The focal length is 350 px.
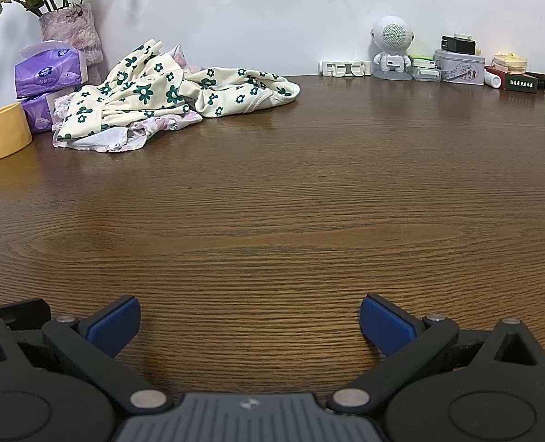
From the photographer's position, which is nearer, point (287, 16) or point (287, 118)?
point (287, 118)

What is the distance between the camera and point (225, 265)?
202 millimetres

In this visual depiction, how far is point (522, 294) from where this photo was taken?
0.513 feet

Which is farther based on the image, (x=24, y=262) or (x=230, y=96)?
(x=230, y=96)

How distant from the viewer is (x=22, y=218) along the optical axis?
271 millimetres

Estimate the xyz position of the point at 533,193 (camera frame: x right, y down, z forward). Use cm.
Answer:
(23.0, -2.3, 24.2)

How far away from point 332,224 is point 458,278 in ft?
0.296

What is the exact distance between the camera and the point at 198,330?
161mm

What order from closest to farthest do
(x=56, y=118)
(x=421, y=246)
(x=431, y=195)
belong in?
1. (x=421, y=246)
2. (x=431, y=195)
3. (x=56, y=118)

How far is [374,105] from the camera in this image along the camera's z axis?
1.516ft

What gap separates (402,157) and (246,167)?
14.7 cm

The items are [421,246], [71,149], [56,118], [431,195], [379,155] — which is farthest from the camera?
[56,118]

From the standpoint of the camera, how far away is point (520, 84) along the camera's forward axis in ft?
1.879

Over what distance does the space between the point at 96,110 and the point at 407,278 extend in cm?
44.1

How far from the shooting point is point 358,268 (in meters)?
0.192

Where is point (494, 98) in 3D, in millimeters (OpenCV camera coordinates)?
(413, -223, 519)

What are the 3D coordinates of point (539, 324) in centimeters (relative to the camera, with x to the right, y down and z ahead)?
(14.2, 5.5, 13.8)

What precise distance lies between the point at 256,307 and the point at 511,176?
0.265 metres

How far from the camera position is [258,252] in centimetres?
21.0

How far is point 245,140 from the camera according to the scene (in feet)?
1.234

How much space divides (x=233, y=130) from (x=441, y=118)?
274 mm

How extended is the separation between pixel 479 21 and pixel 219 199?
0.759 metres

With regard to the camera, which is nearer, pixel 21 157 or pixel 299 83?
pixel 21 157
